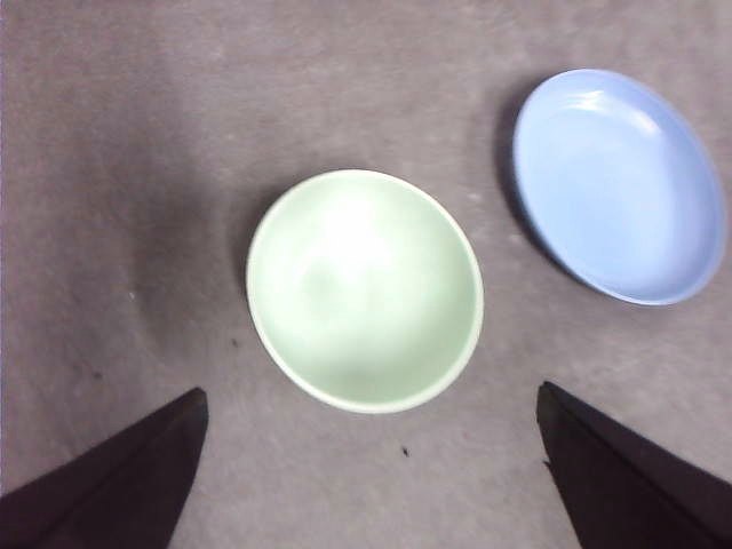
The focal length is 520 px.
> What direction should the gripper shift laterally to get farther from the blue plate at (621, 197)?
Left
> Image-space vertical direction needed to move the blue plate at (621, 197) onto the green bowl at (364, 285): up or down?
Down
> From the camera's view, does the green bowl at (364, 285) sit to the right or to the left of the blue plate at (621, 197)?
Left
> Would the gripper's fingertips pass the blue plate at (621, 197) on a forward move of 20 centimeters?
No
